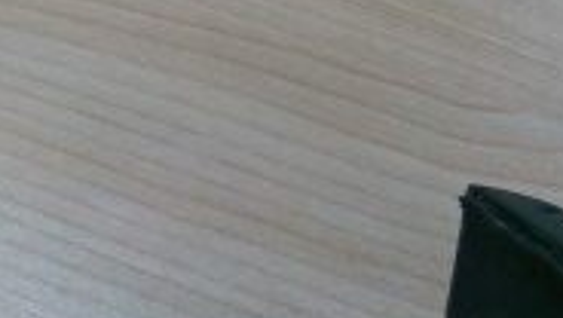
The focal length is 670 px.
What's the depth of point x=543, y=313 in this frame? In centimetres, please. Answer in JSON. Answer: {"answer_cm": 8.3}
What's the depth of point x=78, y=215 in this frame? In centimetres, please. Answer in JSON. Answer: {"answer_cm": 13.9}
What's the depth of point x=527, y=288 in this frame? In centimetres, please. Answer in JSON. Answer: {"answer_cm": 8.5}
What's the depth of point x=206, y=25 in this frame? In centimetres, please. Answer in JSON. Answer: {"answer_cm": 17.4}
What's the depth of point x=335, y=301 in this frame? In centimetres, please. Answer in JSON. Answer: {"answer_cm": 13.8}
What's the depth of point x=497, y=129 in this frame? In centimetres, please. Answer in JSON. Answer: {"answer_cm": 16.8}
